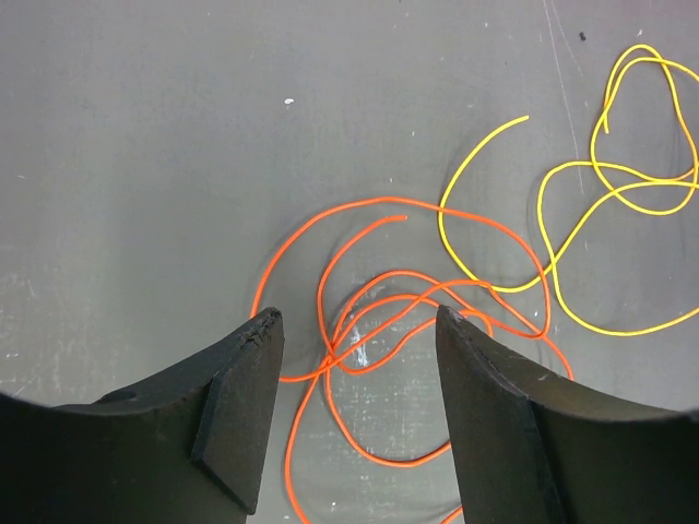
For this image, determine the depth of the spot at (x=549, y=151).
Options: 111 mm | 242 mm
242 mm
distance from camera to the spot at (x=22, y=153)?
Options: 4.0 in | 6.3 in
6.3 in
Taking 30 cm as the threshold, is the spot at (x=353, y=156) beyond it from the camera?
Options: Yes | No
No
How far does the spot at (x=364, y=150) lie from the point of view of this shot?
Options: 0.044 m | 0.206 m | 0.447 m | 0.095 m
0.206 m
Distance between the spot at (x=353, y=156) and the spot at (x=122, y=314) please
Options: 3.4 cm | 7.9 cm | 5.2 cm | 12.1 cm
12.1 cm
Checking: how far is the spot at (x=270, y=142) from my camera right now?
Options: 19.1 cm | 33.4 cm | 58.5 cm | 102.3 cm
19.1 cm
